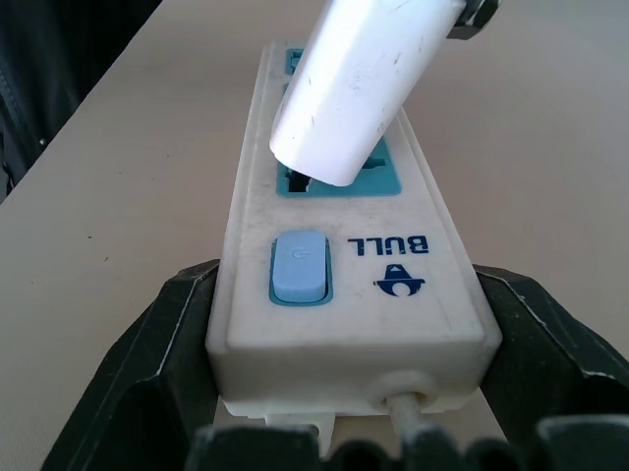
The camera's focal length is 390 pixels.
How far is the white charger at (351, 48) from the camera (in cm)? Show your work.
Real span ≈ 2.4 cm
Edges: (318, 21), (407, 95)
Span in pixels = √((407 - 318)² + (95 - 21)²) = 116 px
Distance = focal length × real span / span in pixels = 390 × 2.4 / 116 = 8.1 cm
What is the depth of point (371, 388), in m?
0.076
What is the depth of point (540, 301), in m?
0.071
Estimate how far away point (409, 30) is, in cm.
7.2
